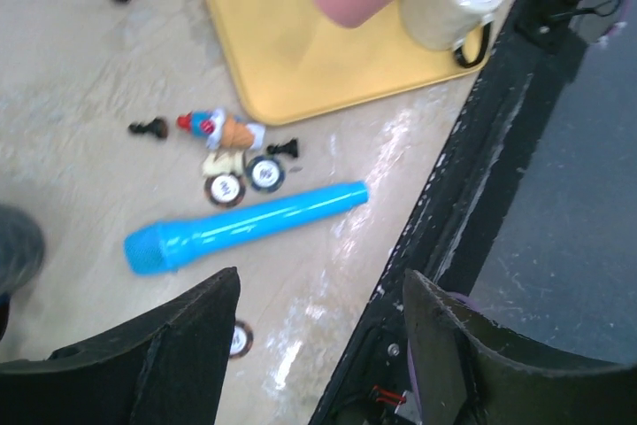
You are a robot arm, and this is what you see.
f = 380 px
Seen from the camera, would moving leftward make the gripper's sideways miss of the dark mug worse?
no
If a wipe transition reveals the image starting from the left edge, is the gripper revealed after or before the dark mug?
after
